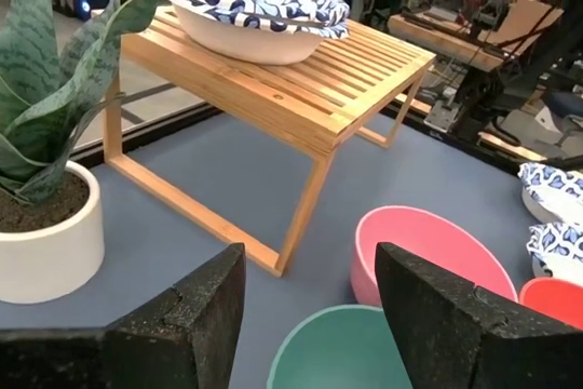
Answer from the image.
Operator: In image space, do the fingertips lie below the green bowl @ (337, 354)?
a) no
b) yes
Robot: a)
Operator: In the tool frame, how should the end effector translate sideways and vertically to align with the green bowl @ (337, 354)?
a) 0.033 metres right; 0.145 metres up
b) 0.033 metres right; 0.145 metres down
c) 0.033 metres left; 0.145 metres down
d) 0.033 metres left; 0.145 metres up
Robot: b)
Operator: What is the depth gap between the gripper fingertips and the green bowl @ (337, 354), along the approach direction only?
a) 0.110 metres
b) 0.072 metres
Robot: a)
